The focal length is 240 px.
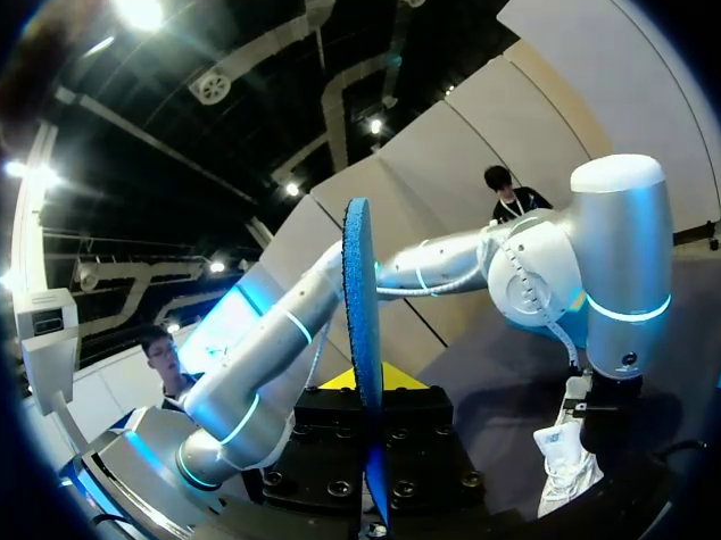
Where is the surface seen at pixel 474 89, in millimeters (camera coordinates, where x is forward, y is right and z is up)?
(1449, 947, 1575)

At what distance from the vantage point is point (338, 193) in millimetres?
1709

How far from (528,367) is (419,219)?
4.936 feet

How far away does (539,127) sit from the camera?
1345mm

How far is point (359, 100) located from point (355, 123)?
70.8 centimetres

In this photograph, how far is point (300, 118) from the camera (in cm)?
410.3

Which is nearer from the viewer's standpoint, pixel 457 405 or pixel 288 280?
pixel 457 405

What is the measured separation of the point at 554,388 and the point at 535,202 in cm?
158.6

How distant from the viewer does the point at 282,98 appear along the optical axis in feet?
11.07

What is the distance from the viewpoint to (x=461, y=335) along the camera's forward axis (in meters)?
0.92

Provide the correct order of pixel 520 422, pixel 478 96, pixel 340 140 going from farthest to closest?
pixel 340 140 → pixel 478 96 → pixel 520 422

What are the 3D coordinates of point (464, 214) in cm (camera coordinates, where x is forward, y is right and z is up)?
(182.9, 86.1, 47.1)

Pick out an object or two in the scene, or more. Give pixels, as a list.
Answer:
- insole (362, 326)
- shoe (564, 463)

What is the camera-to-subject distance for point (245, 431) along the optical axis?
0.28 m

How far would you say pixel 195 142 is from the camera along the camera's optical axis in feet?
9.78

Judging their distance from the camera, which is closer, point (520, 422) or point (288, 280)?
point (520, 422)

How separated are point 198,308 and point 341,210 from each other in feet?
19.38

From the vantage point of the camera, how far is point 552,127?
1284 millimetres
